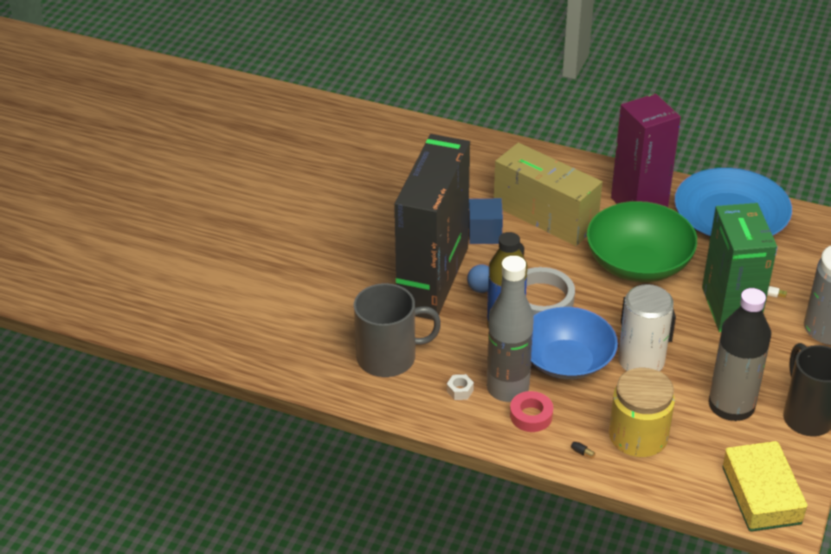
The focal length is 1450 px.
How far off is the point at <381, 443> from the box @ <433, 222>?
Looks like 4.1 feet.
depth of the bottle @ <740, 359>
Looks like 6.2 feet.
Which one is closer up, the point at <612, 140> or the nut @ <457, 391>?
The nut @ <457, 391>.
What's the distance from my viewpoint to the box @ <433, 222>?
Close to 6.6 feet.
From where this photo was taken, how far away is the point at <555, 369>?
I'd say 6.7 feet.
